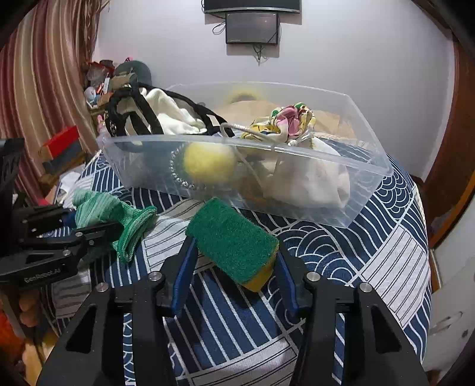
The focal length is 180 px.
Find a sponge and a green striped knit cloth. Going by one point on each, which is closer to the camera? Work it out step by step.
Sponge: pixel (240, 247), depth ≈ 10.8 cm
Green striped knit cloth: pixel (94, 207), depth ≈ 13.6 cm
Comparison: 10.8 < 13.6
Answer: sponge
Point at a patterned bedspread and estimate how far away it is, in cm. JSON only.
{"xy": [231, 335], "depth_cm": 9.8}
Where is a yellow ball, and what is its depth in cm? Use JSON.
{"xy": [208, 162], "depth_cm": 13.6}
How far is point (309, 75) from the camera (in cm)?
111.3
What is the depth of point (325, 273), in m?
0.121
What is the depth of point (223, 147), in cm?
12.0
